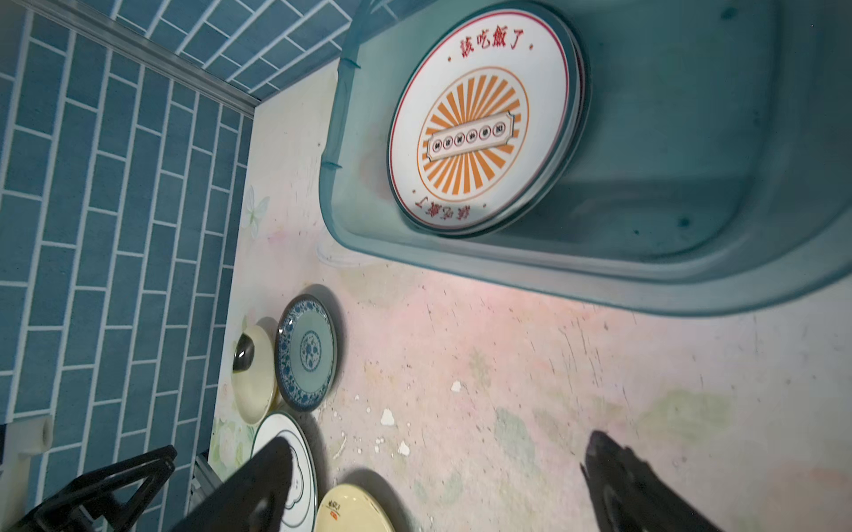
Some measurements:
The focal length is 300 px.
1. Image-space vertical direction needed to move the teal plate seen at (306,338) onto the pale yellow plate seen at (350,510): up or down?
down
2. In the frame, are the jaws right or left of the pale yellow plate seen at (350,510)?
right
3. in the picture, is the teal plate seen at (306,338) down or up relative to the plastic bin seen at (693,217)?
down
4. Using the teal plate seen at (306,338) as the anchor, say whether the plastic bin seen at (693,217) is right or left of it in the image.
right
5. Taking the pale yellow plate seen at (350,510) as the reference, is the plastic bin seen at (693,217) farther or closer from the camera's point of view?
closer
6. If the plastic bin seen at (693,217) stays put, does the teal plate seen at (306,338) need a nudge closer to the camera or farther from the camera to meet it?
closer
